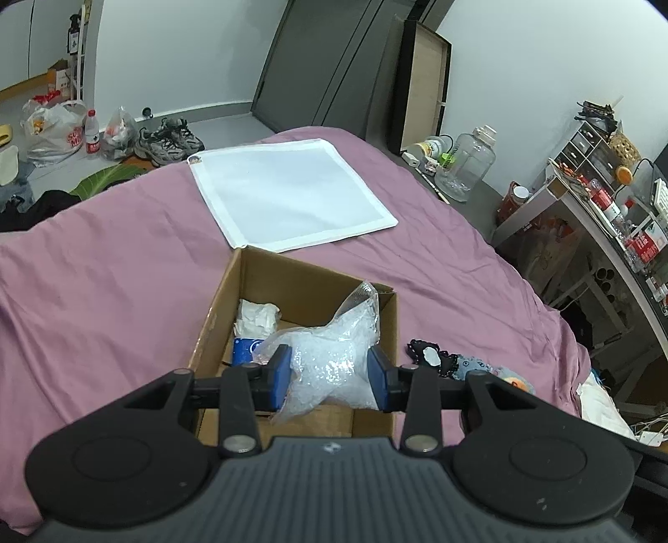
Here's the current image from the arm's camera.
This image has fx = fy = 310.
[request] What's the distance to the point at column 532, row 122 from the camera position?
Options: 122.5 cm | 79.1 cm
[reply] 79.1 cm
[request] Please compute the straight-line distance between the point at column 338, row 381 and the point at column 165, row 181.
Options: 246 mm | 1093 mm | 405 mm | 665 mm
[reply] 405 mm
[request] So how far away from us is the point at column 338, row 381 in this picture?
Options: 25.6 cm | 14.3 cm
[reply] 14.3 cm
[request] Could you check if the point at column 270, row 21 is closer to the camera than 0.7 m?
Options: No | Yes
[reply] No
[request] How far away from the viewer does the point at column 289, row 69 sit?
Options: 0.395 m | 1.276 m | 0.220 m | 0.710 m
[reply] 1.276 m
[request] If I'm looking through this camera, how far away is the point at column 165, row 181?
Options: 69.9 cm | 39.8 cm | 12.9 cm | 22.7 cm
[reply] 39.8 cm
